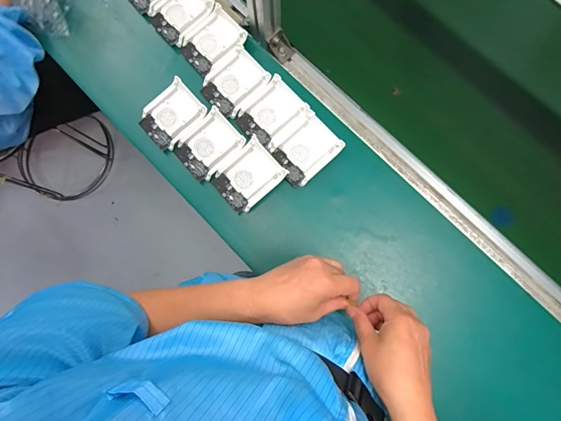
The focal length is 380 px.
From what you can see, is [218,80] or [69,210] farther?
[69,210]

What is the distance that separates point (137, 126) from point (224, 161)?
0.182 meters

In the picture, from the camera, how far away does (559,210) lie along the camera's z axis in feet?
2.238

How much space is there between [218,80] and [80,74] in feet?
0.932

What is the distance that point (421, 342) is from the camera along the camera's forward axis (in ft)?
1.318

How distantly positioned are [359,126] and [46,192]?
1302 mm

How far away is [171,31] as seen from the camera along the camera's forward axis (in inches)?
27.73

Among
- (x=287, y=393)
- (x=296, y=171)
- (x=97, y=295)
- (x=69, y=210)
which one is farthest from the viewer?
(x=69, y=210)

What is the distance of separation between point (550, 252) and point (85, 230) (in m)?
1.480

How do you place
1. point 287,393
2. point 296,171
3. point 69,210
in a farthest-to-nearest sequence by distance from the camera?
point 69,210 → point 296,171 → point 287,393

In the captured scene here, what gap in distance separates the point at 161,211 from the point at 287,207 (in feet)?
2.954

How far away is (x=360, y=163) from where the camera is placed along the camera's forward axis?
677mm

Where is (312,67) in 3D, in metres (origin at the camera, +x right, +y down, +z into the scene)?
(0.061, -0.273, 0.712)

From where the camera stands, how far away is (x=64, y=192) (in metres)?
1.452

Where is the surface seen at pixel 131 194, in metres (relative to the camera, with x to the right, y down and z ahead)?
(-0.595, -0.067, 1.480)

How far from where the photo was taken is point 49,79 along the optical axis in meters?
0.888

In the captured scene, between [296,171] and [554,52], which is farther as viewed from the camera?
[554,52]

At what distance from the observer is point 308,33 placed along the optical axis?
79.0cm

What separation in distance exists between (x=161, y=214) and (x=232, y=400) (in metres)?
1.274

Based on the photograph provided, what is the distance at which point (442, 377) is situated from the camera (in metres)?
0.636

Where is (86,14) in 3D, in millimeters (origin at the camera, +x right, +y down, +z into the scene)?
(-404, -408, 746)

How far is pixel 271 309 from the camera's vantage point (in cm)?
41.4

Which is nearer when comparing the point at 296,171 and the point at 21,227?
the point at 296,171
